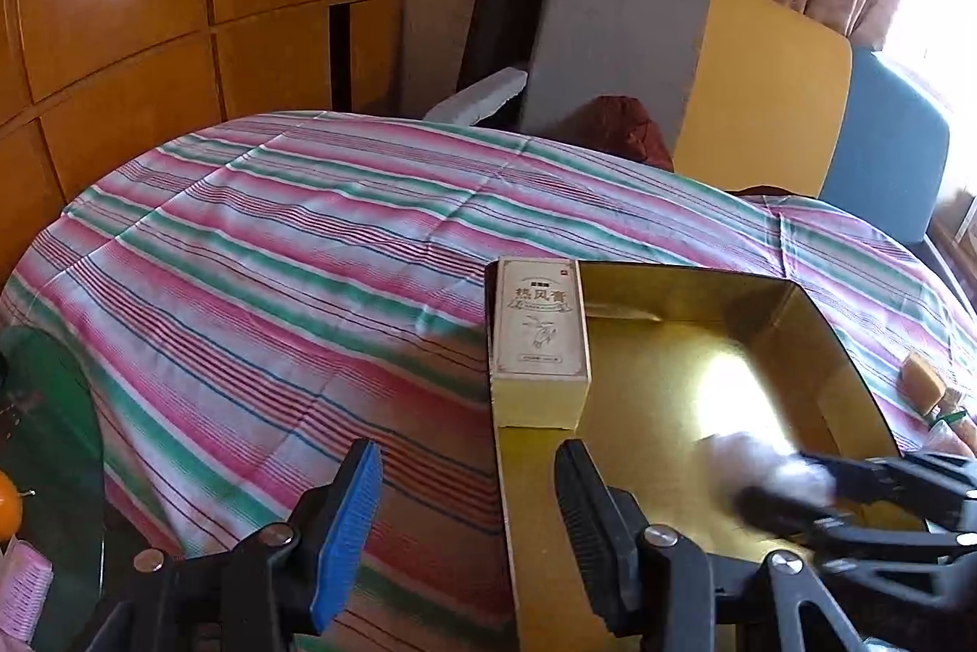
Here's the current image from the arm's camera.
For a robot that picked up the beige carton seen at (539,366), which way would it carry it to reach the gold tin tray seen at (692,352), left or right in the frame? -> right
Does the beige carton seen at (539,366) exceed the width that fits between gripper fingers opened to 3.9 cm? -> yes
